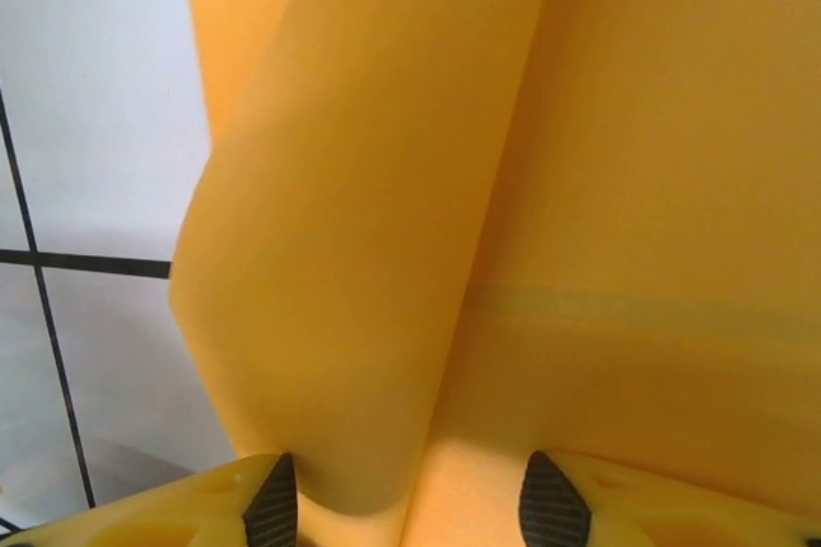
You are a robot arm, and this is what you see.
### Which way should you move, and how far in each direction, so you point directly at the orange-yellow sheet at (656, 299)?
1. 31 mm to the left, 34 mm down 2. 31 mm to the right, 34 mm up 3. 31 mm to the right, 34 mm down 4. 31 mm to the left, 34 mm up
2

